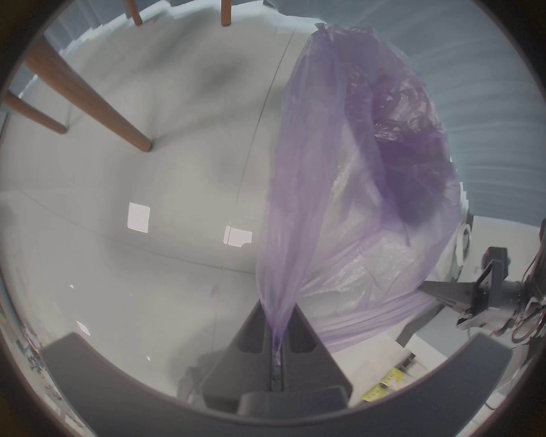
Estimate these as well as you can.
Give me the direct distance from pixel (203, 252) to pixel (169, 268).
Options: 55mm | 90mm
90mm
If you stretched a string from pixel (219, 276) straight to pixel (154, 204), how long would it be?
Options: 396mm | 213mm | 114mm
213mm
What's the z-distance of pixel (147, 204) from the camera?
Options: 84mm | 147mm | 48mm | 257mm
257mm
Range to pixel (219, 276)?
Options: 501mm | 188mm | 307mm
307mm
How far is it from pixel (165, 335) over to pixel (186, 344)?
Options: 10mm | 19mm | 35mm | 65mm
65mm
Is distance camera to pixel (165, 335) smaller than 100mm?
Options: Yes | No
No
What's the distance from my viewpoint to pixel (203, 252)?
Options: 1662mm | 530mm | 939mm | 300mm
300mm
Is pixel (186, 344) nearer to the camera than pixel (154, 204), or the other way round?
Options: pixel (186, 344) | pixel (154, 204)
pixel (154, 204)
